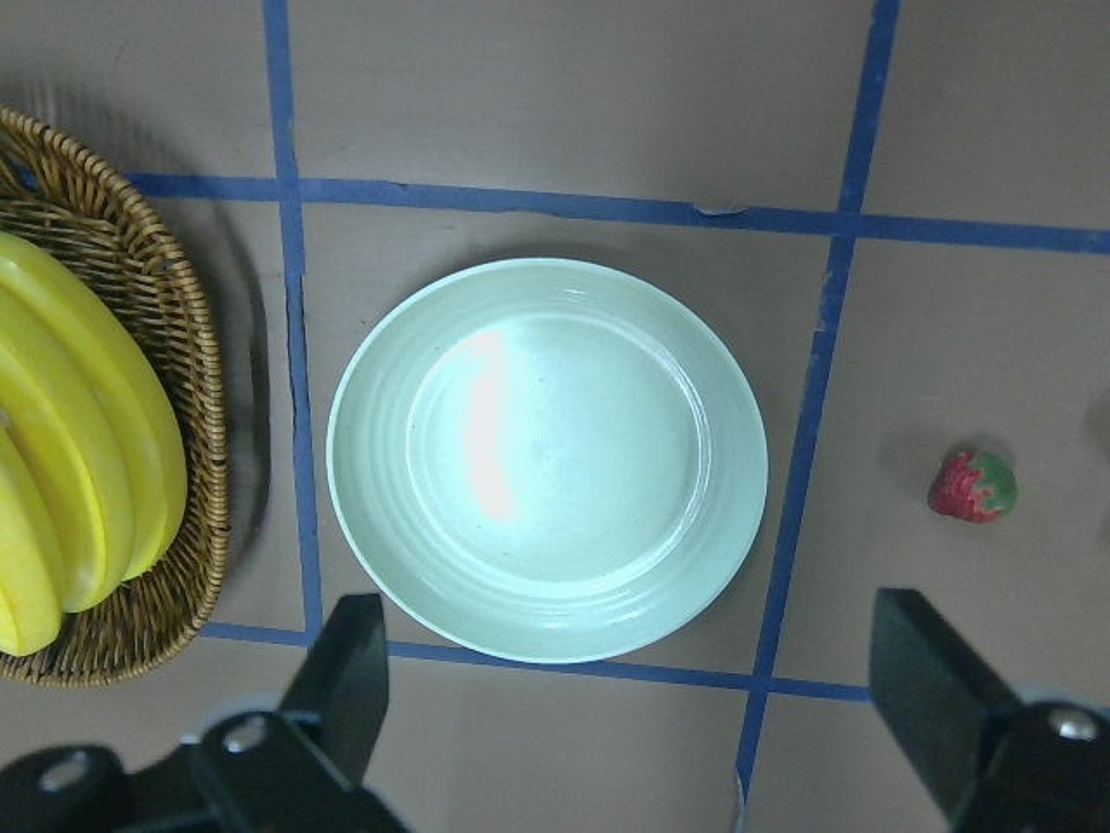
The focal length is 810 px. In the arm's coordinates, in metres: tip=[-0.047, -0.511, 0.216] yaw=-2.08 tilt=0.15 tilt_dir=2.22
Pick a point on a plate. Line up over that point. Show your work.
Plate: pixel (548, 443)
Where the gripper would land: (633, 344)
Gap right in the picture ≈ -0.039 m
Gap up in the picture ≈ -0.048 m
Picture right, in the arm's axes = (cos(yaw), sin(yaw)) = (cos(-2.08), sin(-2.08)) = (-0.487, -0.873)
Picture up, in the arm's axes = (-sin(yaw), cos(yaw)) = (0.873, -0.487)
Move = gap right × picture right + gap up × picture up = -0.039 × (-0.487, -0.873) + (-0.048) × (0.873, -0.487) = (-0.023, 0.057) m
Goal = tip + move = (-0.047, -0.511) + (-0.023, 0.057) = (-0.070, -0.454) m
Distance to move = √((-0.023)² + 0.057²) = 0.061 m
Already lined up (within 0.02 m)? 0.061 ≥ 0.02, so no
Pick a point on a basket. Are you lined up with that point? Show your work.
Basket: pixel (63, 200)
Where the gripper would land: (633, 344)
Gap right in the picture ≈ -0.246 m
Gap up in the picture ≈ 0.064 m
Picture right, in the arm's axes = (cos(yaw), sin(yaw)) = (cos(-2.08), sin(-2.08)) = (-0.487, -0.873)
Picture up, in the arm's axes = (-sin(yaw), cos(yaw)) = (0.873, -0.487)
Move = gap right × picture right + gap up × picture up = -0.246 × (-0.487, -0.873) + 0.064 × (0.873, -0.487) = (0.176, 0.184) m
Goal = tip + move = (-0.047, -0.511) + (0.176, 0.184) = (0.129, -0.327) m
Distance to move = √(0.176² + 0.184²) = 0.255 m
Lined up (within 0.02 m)? 0.255 ≥ 0.02, so no
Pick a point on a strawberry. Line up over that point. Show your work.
Strawberry: pixel (973, 490)
Where the gripper would land: (633, 344)
Gap right in the picture ≈ 0.147 m
Gap up in the picture ≈ -0.060 m
Picture right, in the arm's axes = (cos(yaw), sin(yaw)) = (cos(-2.08), sin(-2.08)) = (-0.487, -0.873)
Picture up, in the arm's axes = (-sin(yaw), cos(yaw)) = (0.873, -0.487)
Move = gap right × picture right + gap up × picture up = 0.147 × (-0.487, -0.873) + (-0.060) × (0.873, -0.487) = (-0.124, -0.099) m
Goal = tip + move = (-0.047, -0.511) + (-0.124, -0.099) = (-0.171, -0.610) m
Distance to move = √((-0.124)² + (-0.099)²) = 0.159 m
Already lined up (within 0.02 m)? 0.159 ≥ 0.02, so no
